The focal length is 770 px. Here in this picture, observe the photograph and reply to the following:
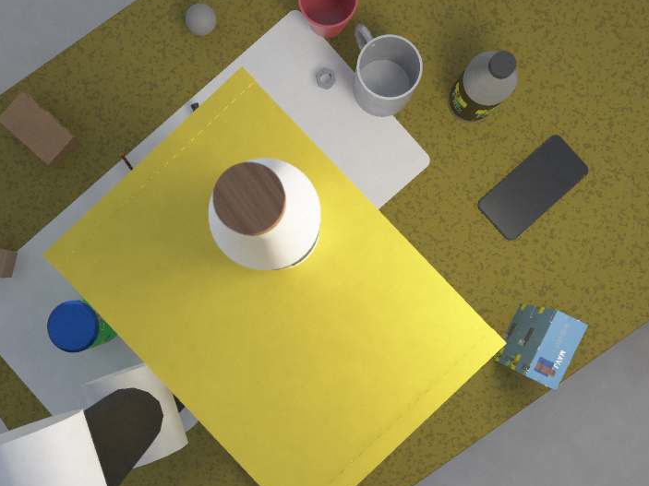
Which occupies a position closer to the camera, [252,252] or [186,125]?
[252,252]

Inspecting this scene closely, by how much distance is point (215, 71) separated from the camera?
109.4 centimetres

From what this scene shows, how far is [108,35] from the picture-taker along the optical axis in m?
1.095

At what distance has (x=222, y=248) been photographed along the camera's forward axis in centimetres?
40.6

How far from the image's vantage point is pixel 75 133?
109.0cm

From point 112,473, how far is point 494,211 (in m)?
0.671

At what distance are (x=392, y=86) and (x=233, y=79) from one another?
57.4 cm

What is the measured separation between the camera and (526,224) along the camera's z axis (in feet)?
3.553

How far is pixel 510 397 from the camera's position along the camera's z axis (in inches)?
42.62

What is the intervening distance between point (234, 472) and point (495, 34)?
2.368 feet

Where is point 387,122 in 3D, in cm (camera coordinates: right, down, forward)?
(8.9, -17.1, 109.3)

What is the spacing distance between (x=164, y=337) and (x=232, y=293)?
0.057 m

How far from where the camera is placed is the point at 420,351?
546mm

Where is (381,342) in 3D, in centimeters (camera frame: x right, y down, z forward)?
(4.1, 7.1, 54.6)

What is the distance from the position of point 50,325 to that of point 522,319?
61.5 cm

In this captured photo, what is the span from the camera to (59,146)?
41.39 inches

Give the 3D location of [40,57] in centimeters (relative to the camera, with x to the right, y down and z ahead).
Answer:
(-65.4, -42.7, 175.9)

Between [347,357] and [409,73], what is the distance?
2.048 ft

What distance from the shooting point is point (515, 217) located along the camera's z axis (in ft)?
3.553
